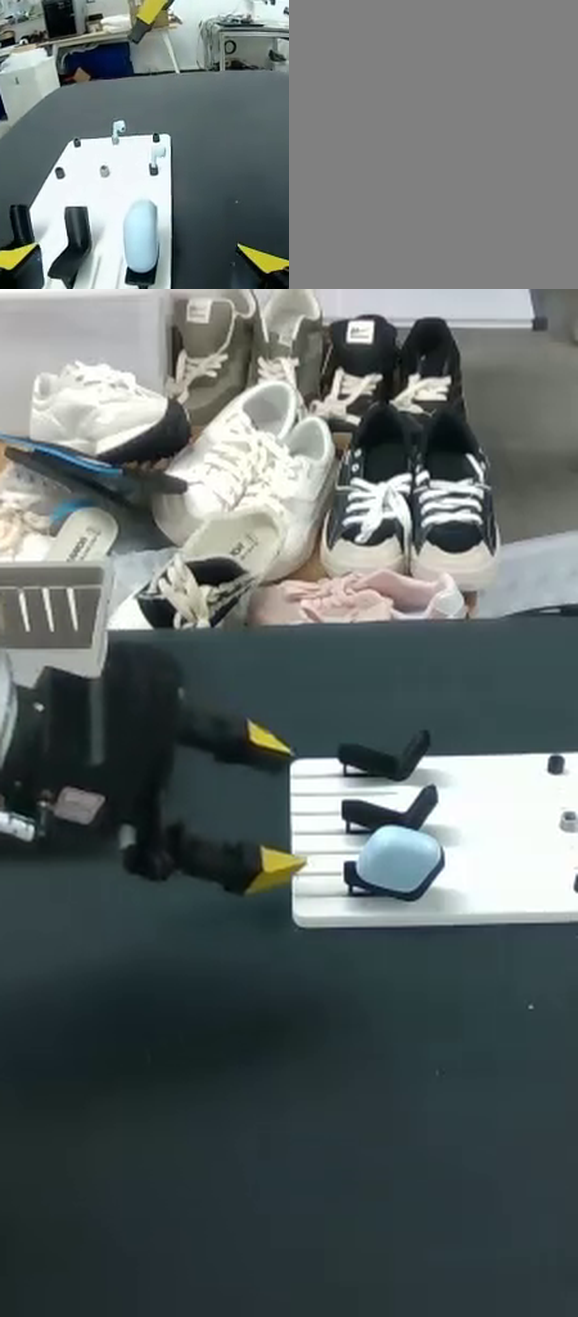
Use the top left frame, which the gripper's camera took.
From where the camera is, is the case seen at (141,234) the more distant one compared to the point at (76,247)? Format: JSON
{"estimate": false}
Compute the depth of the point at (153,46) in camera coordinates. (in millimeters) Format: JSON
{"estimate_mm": 3021}
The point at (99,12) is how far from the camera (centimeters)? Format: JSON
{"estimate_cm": 275.0}
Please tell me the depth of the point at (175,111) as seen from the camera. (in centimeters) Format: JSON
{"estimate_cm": 50.7}
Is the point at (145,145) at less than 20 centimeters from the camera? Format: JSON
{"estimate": false}
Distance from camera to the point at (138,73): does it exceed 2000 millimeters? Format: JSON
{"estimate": true}
